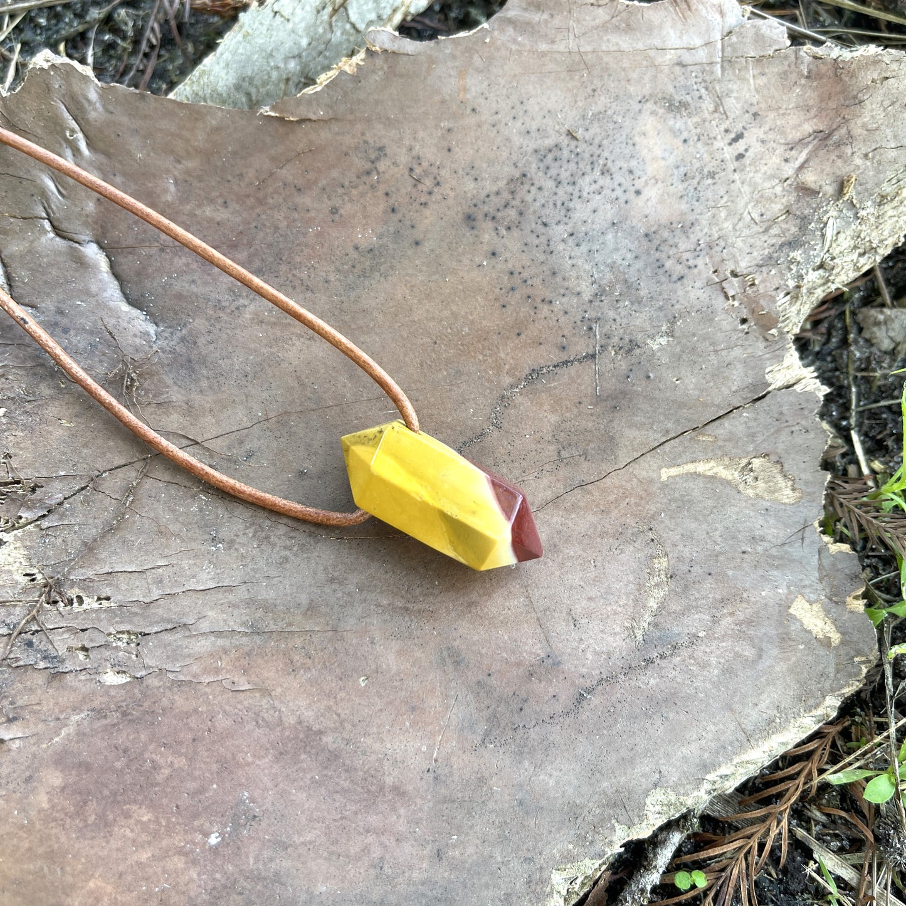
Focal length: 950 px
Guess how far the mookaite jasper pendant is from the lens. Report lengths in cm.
15.5
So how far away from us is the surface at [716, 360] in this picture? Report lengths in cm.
16.5
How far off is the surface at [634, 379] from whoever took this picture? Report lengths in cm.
16.4
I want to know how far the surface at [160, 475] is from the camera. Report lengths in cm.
15.7
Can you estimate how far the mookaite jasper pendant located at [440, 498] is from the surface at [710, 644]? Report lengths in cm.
5.2
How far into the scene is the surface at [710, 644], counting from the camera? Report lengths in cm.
16.0
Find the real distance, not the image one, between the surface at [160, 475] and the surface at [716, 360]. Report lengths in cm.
9.6
